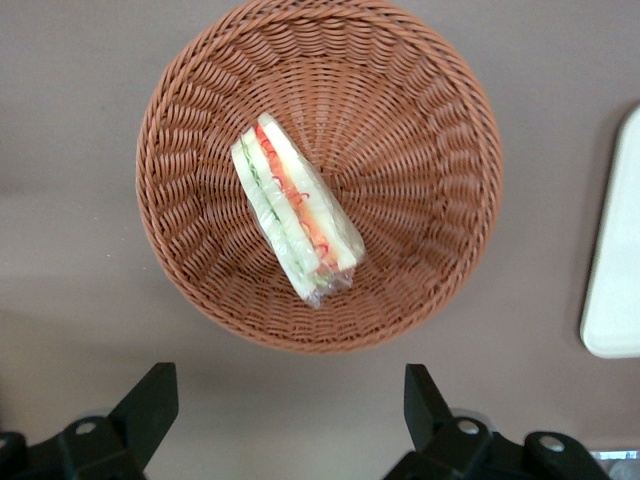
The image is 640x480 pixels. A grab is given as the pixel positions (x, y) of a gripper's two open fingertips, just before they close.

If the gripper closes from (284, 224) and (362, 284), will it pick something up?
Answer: No

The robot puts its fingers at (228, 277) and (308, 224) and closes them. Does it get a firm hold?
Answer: No

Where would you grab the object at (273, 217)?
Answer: [[260, 268], [357, 202]]

